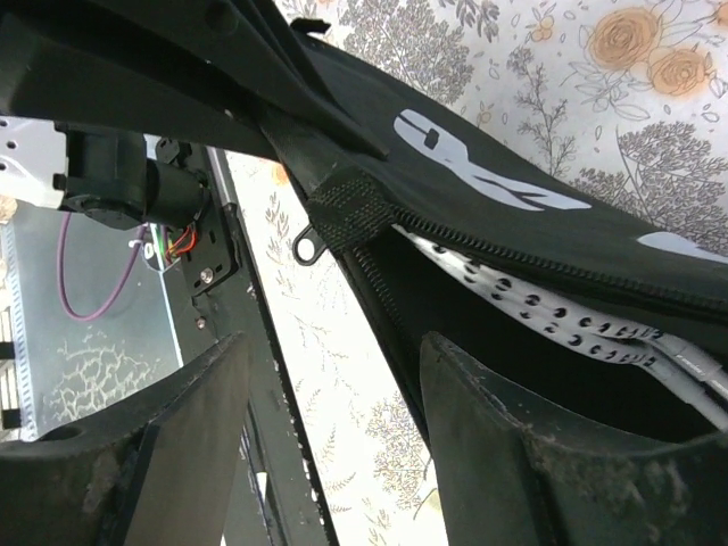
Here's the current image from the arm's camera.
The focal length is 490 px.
**Estimate the camera's range to the spot at pixel <561, 313>.**
15.3 centimeters

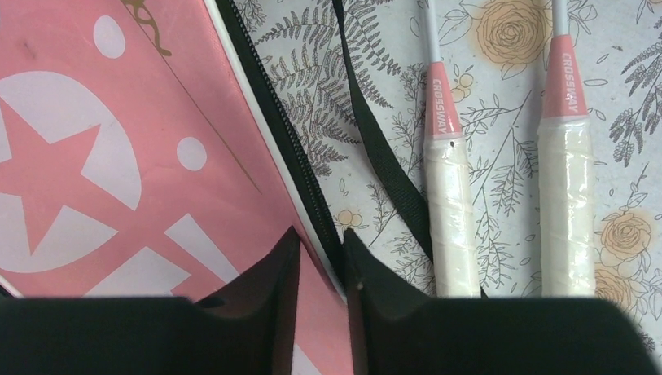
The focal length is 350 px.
**Estimate the camera's range to the spot at pixel <415, 224>.**
23.0 centimeters

